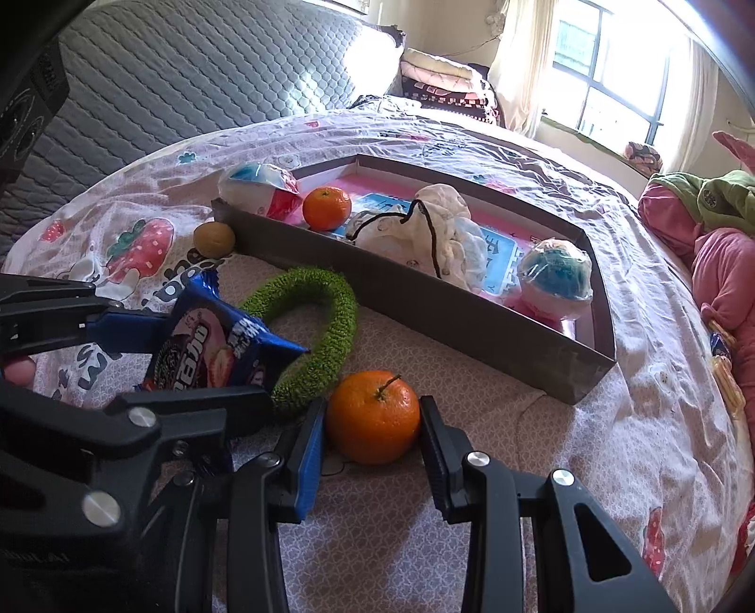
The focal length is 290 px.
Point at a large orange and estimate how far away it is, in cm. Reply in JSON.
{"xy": [373, 409], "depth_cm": 9.9}
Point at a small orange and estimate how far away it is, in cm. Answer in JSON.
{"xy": [326, 207], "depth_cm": 20.8}
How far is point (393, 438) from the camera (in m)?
0.098
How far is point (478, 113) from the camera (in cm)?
137.1
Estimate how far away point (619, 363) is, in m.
0.155
